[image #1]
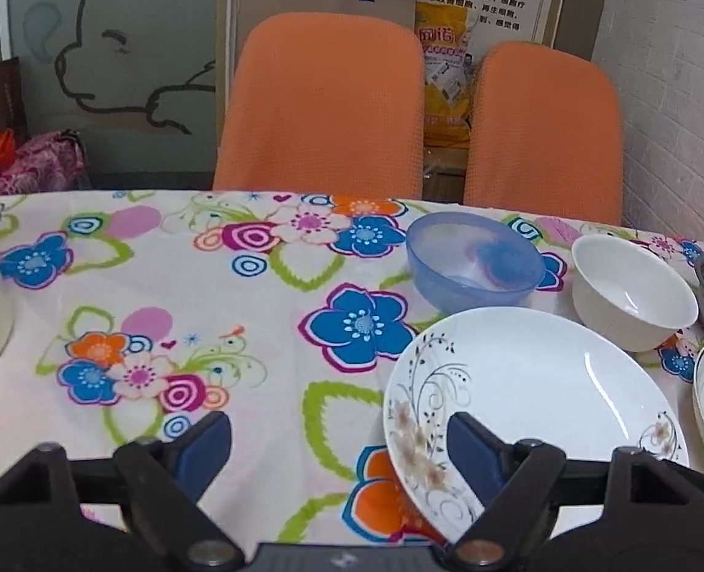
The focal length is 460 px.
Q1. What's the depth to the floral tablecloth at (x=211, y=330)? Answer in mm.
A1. ~278 millimeters

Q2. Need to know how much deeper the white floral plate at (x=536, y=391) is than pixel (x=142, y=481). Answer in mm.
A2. ~187 millimeters

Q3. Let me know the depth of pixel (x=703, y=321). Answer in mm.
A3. ~325 millimeters

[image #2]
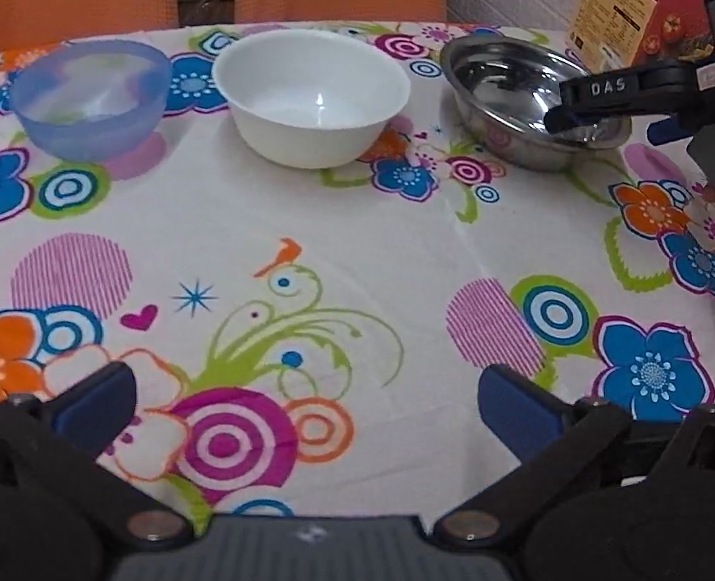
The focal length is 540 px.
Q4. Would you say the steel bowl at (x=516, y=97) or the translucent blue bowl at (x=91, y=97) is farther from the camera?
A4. the steel bowl

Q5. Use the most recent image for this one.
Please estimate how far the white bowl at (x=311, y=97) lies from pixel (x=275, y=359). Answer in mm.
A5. ~192 millimeters

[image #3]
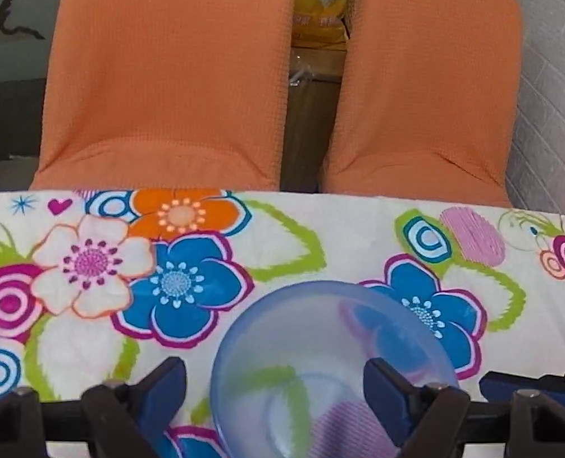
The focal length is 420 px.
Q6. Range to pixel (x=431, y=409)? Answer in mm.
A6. ~83 millimeters

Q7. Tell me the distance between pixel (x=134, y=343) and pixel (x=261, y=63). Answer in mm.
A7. ~482 millimeters

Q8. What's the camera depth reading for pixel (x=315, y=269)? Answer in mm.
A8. ~234 millimeters

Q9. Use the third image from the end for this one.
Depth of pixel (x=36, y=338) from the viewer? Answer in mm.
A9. ~251 millimeters

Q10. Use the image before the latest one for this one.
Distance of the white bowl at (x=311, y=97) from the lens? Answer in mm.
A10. ~338 millimeters

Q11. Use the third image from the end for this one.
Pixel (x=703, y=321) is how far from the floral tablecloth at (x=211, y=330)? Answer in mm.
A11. ~413 millimeters

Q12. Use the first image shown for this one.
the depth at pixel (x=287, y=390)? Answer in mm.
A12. ~248 millimeters

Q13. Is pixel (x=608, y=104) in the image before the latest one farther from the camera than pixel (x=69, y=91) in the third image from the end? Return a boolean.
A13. false

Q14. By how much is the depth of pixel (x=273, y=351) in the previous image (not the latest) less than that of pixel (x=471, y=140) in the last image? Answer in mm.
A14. 508 millimeters

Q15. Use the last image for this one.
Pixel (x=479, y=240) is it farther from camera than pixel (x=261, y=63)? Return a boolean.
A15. false

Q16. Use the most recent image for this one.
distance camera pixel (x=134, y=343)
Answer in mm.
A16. ~184 millimeters

